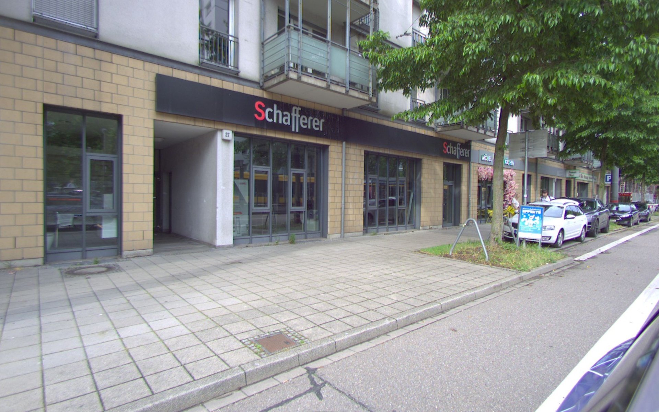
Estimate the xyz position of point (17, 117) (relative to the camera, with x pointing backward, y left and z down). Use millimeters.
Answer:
(-6183, 5577, -1469)

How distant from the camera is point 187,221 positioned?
10462mm

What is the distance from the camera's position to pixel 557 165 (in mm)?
25700

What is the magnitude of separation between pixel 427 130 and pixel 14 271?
44.9 feet

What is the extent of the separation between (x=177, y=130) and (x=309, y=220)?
623 cm

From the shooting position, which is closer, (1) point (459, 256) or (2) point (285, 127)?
(1) point (459, 256)

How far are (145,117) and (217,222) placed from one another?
288 centimetres

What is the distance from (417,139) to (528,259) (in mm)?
7014

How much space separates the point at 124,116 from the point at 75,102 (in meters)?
0.85

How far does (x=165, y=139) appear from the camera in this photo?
1056 centimetres

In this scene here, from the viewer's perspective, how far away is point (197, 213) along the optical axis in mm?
9837

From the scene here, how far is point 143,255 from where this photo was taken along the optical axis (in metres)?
7.52

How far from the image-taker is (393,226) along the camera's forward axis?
1387 centimetres

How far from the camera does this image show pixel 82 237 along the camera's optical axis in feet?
28.4

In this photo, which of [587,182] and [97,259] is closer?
[97,259]

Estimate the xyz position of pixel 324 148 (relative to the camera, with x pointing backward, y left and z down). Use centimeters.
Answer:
(-1133, 0, -171)

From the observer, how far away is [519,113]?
31.6 feet

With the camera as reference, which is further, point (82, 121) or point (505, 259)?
point (505, 259)

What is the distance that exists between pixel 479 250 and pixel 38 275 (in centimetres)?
942

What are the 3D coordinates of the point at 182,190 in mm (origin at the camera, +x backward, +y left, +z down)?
(-10811, 4534, -371)

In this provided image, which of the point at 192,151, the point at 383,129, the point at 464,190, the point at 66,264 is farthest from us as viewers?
the point at 464,190

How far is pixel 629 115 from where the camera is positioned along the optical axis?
16706mm

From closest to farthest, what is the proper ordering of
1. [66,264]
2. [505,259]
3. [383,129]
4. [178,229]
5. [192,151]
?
[66,264]
[505,259]
[192,151]
[178,229]
[383,129]
